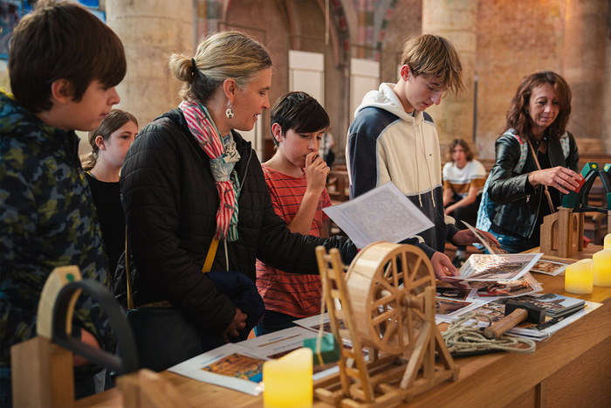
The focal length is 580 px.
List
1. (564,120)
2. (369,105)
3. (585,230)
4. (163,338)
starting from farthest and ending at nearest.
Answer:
(585,230)
(564,120)
(369,105)
(163,338)

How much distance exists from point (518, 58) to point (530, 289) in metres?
11.3

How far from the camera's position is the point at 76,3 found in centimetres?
127

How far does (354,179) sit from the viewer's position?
7.02 ft

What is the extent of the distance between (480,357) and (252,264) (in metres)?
0.76

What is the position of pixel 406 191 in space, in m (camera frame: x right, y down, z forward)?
(0.39, -0.05, 2.23)

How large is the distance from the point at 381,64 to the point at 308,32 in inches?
79.4

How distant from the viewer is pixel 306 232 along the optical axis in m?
2.27

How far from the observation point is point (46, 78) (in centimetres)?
122

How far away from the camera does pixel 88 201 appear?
4.47ft

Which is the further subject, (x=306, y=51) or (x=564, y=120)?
(x=306, y=51)

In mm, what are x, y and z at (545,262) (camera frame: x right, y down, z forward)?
(1063, 260, 2580)

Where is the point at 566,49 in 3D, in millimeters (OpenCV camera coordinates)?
(4621, -2740, 10312)

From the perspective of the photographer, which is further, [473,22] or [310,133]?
[473,22]

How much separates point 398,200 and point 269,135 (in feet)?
39.8

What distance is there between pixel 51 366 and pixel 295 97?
1597 mm

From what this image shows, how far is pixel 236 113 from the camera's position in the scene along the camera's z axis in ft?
5.78

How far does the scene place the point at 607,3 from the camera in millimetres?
10070

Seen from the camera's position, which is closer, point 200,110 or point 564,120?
point 200,110

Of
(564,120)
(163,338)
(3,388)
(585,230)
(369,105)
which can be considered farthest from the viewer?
(585,230)

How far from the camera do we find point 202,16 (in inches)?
480

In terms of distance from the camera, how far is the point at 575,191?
2641 mm

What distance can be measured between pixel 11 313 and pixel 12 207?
8.2 inches
